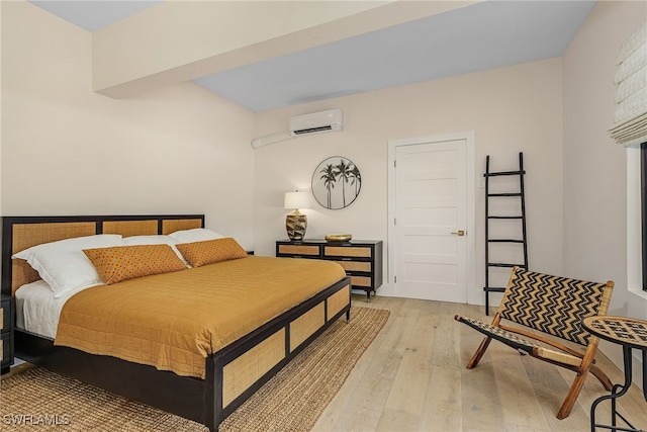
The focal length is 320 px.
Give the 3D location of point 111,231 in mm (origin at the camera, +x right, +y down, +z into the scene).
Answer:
(-1964, 141, 2926)

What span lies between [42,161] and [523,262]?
4.80 meters

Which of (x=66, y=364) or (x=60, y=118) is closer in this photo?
(x=66, y=364)

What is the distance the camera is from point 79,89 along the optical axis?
281cm

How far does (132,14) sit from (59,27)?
62 centimetres

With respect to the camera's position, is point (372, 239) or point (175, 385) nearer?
point (175, 385)

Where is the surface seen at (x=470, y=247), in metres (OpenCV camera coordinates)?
(1.79, 0.38, 3.84)

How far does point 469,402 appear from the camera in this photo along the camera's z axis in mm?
1843

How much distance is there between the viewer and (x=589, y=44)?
107 inches

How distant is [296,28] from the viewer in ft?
6.80

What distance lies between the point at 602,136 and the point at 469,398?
2.28m

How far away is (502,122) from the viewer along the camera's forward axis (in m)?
3.73

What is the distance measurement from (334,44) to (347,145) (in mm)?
1578

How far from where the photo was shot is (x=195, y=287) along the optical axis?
6.63 feet

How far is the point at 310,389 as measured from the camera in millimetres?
1983

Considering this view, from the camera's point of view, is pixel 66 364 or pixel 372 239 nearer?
pixel 66 364

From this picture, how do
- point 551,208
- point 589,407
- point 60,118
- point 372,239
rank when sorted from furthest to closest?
point 372,239 → point 551,208 → point 60,118 → point 589,407

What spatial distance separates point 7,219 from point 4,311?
659 millimetres

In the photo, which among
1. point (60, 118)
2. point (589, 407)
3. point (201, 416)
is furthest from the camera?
point (60, 118)

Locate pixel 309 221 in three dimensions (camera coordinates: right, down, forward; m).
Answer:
(-0.21, 0.08, 4.79)

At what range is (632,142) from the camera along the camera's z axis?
1.99 m

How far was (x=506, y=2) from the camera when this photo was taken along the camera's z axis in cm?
252

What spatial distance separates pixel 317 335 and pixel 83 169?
254 cm
